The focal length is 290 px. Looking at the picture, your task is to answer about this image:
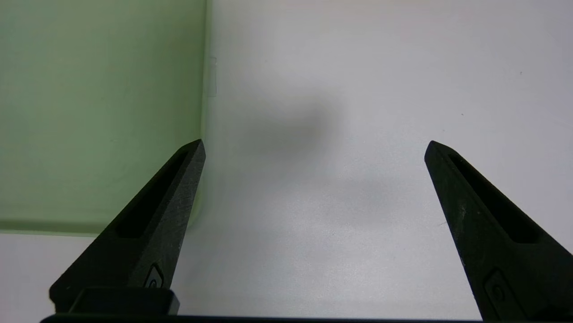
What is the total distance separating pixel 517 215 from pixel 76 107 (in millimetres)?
274

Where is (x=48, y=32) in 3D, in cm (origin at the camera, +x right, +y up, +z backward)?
(-18.5, 10.0, -22.1)

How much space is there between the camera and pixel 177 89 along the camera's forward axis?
0.226 metres

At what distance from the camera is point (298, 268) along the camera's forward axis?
23.2 centimetres

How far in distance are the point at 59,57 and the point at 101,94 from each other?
42 millimetres

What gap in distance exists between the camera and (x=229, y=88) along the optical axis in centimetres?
22.8

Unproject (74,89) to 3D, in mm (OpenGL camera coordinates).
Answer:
(-166, 57, -222)

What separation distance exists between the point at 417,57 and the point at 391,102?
1.67 inches

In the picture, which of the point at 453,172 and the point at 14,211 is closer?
the point at 453,172

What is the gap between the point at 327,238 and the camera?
0.762ft

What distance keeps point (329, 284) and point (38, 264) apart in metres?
0.229

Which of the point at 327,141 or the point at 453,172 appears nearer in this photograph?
the point at 453,172

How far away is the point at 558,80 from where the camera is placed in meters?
0.237

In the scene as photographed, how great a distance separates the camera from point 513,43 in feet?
0.772

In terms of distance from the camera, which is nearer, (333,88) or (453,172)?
(453,172)

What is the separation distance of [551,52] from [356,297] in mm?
256

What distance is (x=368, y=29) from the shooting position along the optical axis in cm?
23.1

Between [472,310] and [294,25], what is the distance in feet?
0.896

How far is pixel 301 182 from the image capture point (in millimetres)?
231

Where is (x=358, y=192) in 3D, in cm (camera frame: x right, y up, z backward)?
(5.6, -2.3, -23.3)

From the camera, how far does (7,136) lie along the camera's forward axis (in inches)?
8.70
